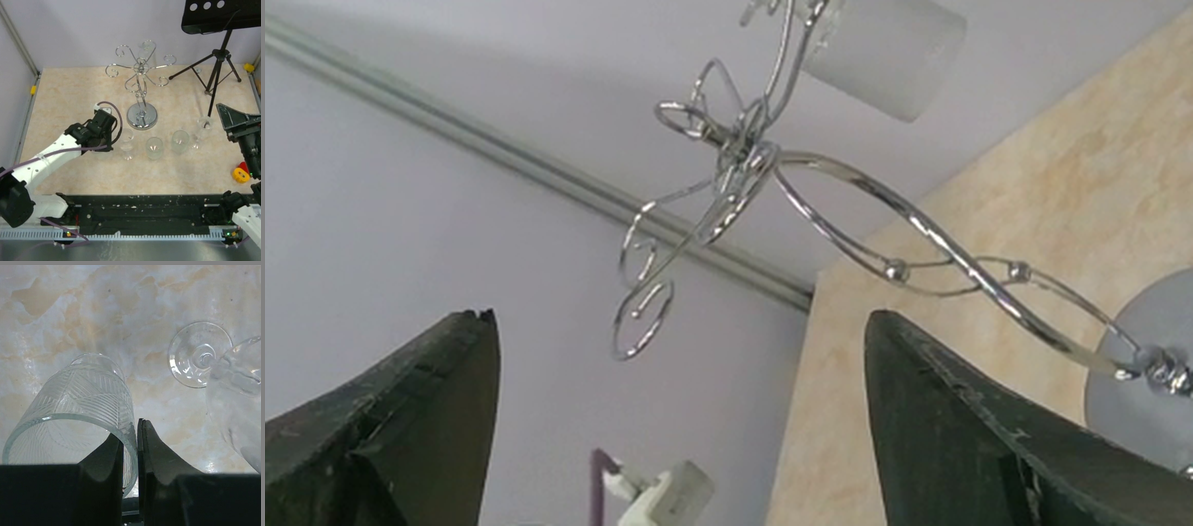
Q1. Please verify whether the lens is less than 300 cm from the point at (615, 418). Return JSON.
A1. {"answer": true}

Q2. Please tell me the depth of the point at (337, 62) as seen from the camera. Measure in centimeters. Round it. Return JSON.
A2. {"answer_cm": 100}

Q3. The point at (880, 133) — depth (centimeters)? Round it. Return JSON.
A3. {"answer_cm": 92}

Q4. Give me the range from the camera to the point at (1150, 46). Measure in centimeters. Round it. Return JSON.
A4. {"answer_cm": 73}

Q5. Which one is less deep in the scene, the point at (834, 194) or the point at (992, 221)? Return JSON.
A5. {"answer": "point at (992, 221)"}

